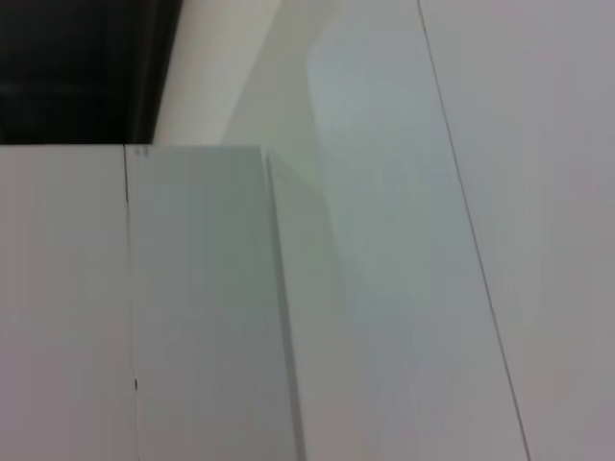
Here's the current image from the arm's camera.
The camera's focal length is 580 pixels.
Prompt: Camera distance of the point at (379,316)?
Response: The depth is 0.964 meters.

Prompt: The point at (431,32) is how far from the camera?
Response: Approximately 0.783 meters.

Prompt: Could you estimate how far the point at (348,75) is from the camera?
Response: It's roughly 1.039 meters from the lens.

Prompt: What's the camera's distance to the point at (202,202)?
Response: The camera is 1.457 meters from the point at (202,202).

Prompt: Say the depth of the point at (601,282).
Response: 0.542 meters from the camera.

